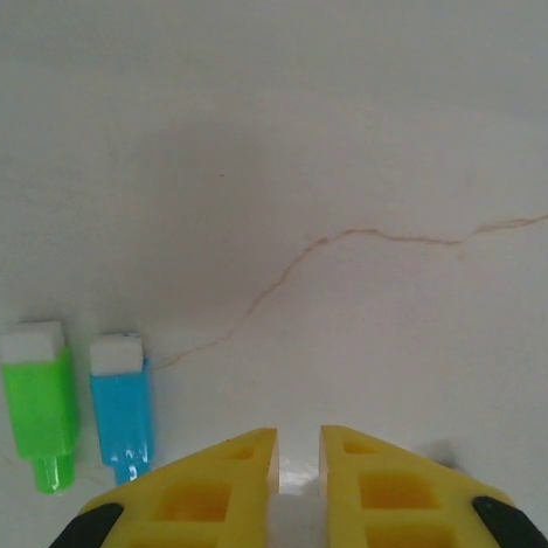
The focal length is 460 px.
Suppose the boxy green cap located at (x=39, y=403) is pushed on its left side, camera view. Does it slide toward the cyan cap located at (x=123, y=403)? Answer: Yes
After turning the image a quarter turn counterclockwise, would the cyan cap located at (x=123, y=403) sit below or above the boxy green cap located at (x=39, y=403)? Answer: Above
